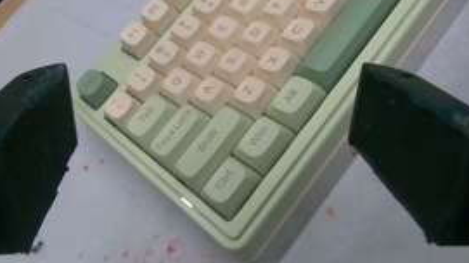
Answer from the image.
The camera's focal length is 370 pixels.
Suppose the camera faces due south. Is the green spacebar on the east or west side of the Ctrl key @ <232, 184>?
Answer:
west
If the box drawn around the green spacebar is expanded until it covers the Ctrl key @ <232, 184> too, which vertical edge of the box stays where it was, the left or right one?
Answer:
right
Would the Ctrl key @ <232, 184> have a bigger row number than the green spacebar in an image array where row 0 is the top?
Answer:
yes
